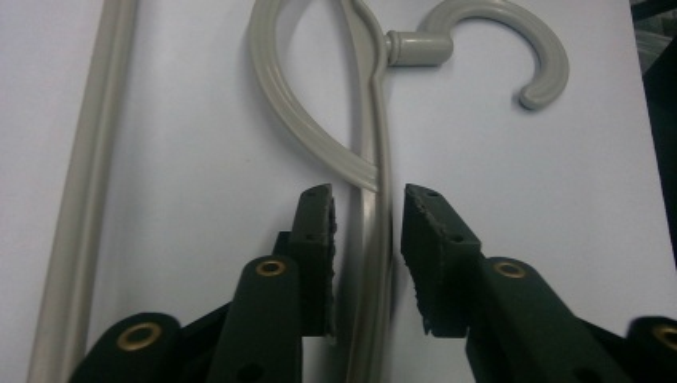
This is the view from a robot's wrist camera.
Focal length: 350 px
* **distance camera to the spot at (379, 58):** 0.139 m
* **larger camera distance the spot at (278, 77) or the spot at (521, 102):** The spot at (521, 102)
* **spatial distance the spot at (379, 58) to the spot at (473, 283):** 0.101 m
* **the spot at (305, 264) range from camera:** 0.074 m
* **depth at the spot at (125, 107):** 0.131 m
* **farther target (the spot at (473, 283), the spot at (601, 217)):** The spot at (601, 217)
* **range the spot at (305, 264) to the spot at (278, 77):** 0.071 m
